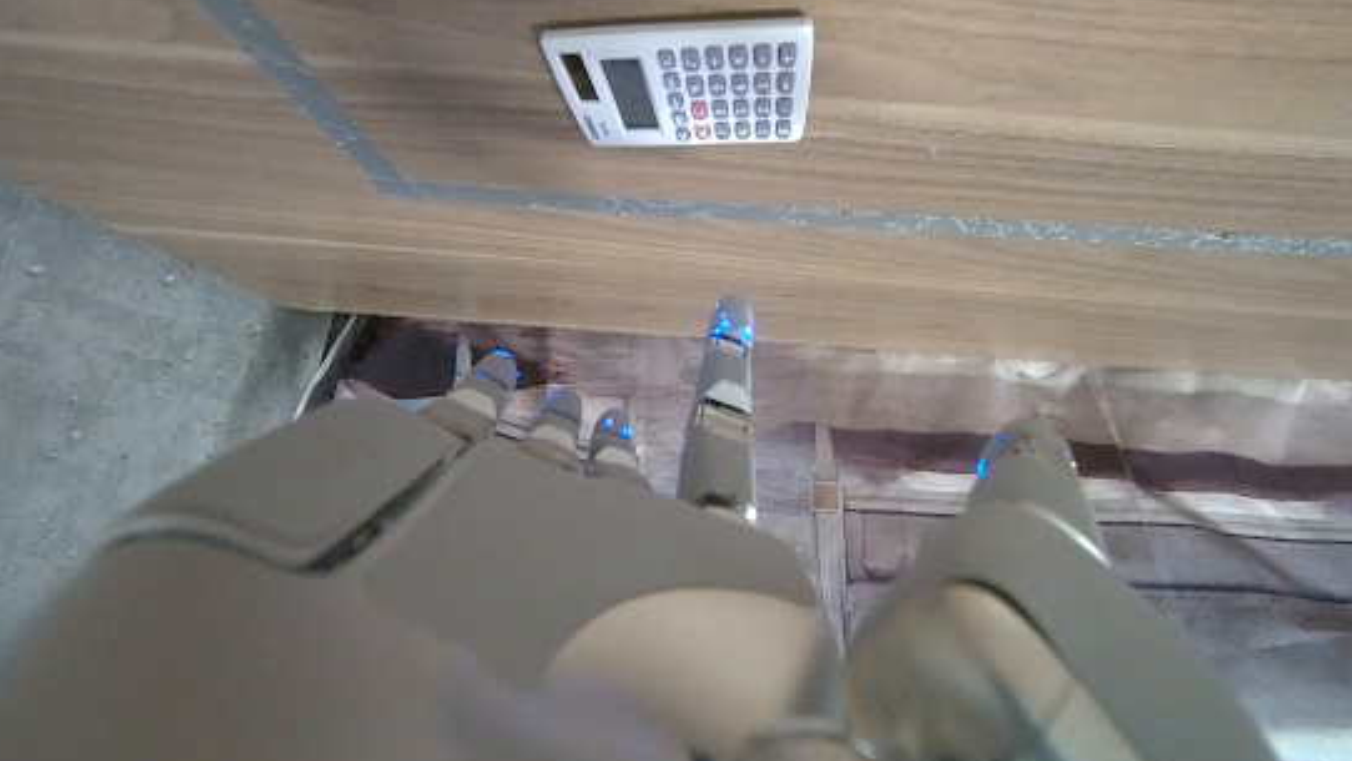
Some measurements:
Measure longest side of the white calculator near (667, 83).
Estimated 8 cm.
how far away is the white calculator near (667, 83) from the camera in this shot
Somewhere near 19 cm.
